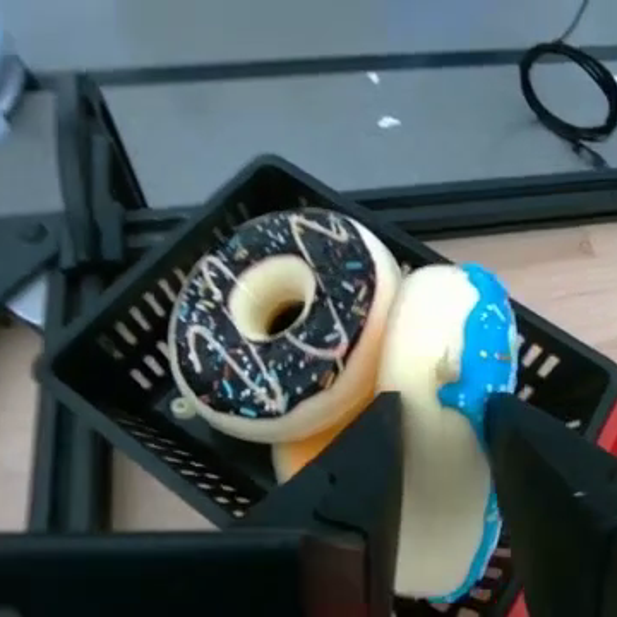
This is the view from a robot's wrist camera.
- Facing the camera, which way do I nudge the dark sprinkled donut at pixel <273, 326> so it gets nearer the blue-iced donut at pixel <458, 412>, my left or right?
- left
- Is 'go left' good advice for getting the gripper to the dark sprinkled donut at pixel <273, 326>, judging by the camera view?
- yes
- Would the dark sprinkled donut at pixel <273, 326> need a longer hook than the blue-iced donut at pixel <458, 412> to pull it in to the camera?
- yes
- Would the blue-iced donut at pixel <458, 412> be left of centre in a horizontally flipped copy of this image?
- yes
